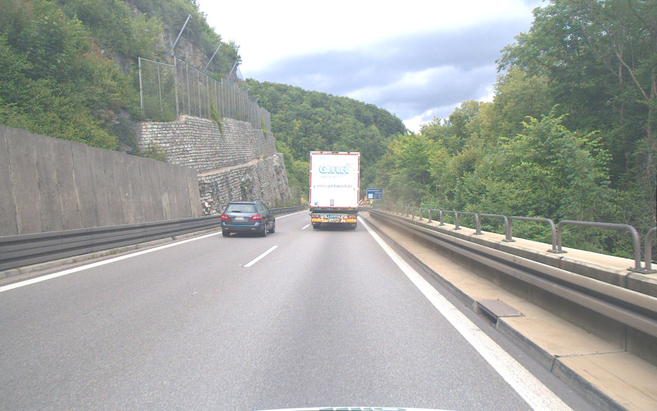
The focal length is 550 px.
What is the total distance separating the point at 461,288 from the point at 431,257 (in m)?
4.76

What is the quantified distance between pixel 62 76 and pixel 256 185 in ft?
89.4

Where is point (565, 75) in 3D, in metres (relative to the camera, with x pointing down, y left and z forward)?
(-7.99, -15.33, 36.56)

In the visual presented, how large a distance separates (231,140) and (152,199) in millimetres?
24269

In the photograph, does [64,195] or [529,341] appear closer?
[529,341]

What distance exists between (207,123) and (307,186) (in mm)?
13230

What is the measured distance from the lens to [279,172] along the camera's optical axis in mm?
72316

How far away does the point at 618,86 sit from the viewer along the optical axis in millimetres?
32423

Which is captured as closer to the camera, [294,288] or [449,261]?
[294,288]

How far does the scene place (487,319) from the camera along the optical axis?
7.40 metres

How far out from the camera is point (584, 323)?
6.13 meters

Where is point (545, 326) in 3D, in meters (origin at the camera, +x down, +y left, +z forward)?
(1.33, -2.38, 6.22)

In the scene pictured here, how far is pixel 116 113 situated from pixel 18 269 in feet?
53.0

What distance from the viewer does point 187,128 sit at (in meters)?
31.8

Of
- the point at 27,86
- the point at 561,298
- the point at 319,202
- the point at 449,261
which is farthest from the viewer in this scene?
the point at 319,202

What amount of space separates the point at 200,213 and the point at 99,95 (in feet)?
23.0

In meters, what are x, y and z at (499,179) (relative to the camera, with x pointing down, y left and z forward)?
(-1.10, -8.53, 28.43)

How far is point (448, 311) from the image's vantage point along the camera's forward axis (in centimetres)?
782

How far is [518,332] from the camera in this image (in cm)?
625

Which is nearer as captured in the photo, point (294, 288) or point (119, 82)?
point (294, 288)

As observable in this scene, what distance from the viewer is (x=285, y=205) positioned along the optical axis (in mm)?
66176

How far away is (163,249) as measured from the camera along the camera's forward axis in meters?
16.8

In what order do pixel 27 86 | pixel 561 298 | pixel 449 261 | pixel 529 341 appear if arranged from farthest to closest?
1. pixel 27 86
2. pixel 449 261
3. pixel 561 298
4. pixel 529 341
